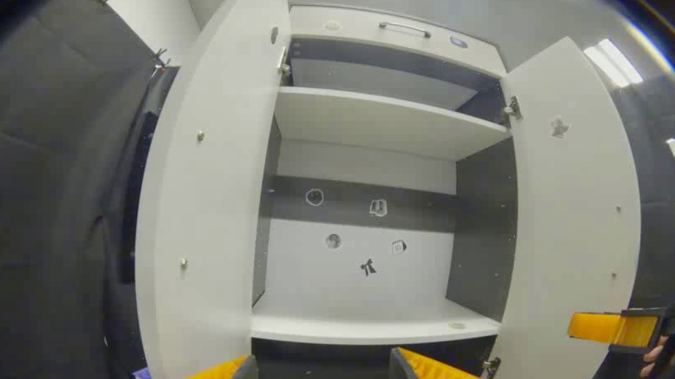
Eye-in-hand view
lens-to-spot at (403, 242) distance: 65cm
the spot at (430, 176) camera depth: 70cm
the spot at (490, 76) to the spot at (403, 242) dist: 53cm
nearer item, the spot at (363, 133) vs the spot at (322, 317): The spot at (322, 317)
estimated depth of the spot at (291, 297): 55cm
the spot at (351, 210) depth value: 65cm
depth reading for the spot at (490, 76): 50cm
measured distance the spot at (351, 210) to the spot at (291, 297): 28cm
